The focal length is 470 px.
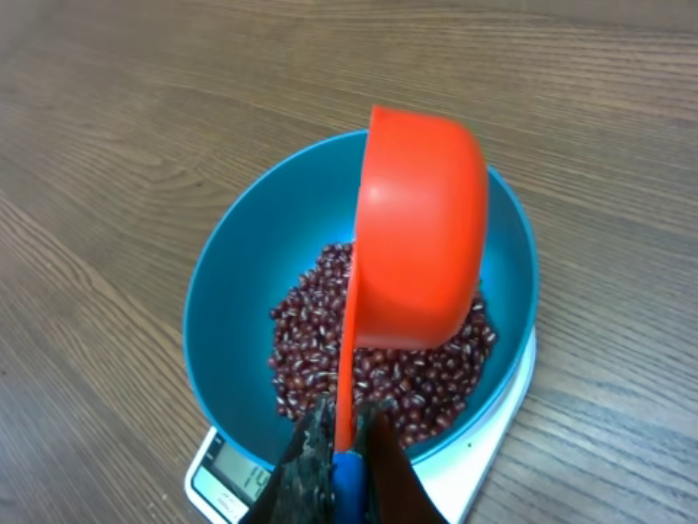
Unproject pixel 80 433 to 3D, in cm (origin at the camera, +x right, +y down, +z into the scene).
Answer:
(-20.1, 12.8, 35.5)

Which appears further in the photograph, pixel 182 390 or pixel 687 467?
pixel 182 390

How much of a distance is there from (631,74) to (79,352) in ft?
1.56

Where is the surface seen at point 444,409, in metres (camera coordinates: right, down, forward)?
(0.044, 0.069, 0.219)

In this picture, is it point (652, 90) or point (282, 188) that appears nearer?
point (282, 188)

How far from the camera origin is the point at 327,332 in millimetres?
254

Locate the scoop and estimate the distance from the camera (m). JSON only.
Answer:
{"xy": [420, 226], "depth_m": 0.088}

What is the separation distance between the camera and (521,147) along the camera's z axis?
0.33 m

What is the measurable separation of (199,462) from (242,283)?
119 millimetres

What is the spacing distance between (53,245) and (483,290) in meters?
0.43

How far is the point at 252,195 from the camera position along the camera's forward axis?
0.848 feet

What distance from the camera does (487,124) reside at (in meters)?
0.35

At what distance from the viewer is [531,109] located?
0.34 m

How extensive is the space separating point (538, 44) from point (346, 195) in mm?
225

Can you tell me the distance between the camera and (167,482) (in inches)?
12.25

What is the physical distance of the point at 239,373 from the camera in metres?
0.24

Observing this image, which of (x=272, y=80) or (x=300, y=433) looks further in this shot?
(x=272, y=80)

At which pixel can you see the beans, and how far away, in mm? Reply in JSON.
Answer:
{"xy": [390, 370], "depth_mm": 227}

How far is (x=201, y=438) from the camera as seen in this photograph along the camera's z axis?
1.041 feet
